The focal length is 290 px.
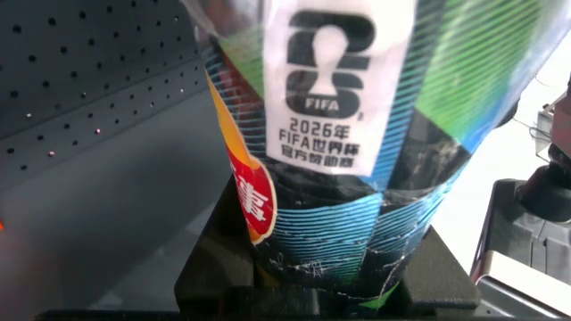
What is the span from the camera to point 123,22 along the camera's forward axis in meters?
0.286

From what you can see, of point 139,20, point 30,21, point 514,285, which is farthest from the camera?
point 514,285

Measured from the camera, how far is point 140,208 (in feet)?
0.991

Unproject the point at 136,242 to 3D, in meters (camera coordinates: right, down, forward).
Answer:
(-0.142, 0.073, 0.276)

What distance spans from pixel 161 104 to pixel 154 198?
13.5cm

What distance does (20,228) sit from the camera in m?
0.260

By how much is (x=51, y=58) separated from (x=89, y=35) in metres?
0.038

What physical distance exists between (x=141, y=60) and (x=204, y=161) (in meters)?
0.133

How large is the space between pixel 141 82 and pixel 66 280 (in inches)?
8.42

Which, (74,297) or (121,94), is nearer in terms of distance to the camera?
(74,297)

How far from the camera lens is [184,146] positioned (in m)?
0.377

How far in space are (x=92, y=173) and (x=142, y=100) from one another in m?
0.100

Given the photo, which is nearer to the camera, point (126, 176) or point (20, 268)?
point (20, 268)

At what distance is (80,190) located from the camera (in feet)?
0.989

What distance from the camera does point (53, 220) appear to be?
0.895 ft

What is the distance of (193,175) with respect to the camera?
34.9 centimetres

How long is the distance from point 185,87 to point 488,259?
508mm

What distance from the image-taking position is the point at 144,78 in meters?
0.340

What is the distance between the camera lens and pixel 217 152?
384mm

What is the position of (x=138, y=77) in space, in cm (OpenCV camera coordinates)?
(-16.8, -9.8, 33.3)

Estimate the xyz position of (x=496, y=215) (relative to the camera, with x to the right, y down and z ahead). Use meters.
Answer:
(0.348, 0.086, 0.492)

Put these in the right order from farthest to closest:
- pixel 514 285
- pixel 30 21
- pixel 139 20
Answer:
pixel 514 285 → pixel 139 20 → pixel 30 21
